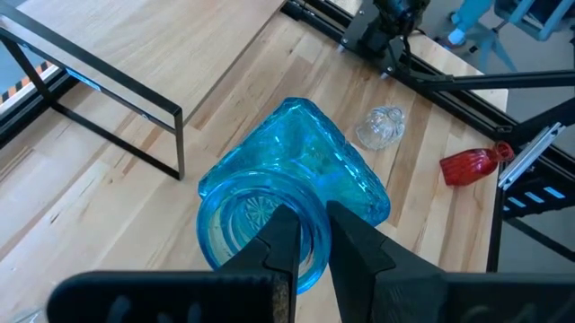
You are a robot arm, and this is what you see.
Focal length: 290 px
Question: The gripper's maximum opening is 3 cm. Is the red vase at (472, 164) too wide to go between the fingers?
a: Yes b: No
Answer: a

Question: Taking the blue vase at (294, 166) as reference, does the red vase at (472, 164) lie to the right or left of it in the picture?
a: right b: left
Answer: a

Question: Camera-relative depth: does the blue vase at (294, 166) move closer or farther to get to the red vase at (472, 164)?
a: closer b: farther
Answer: b

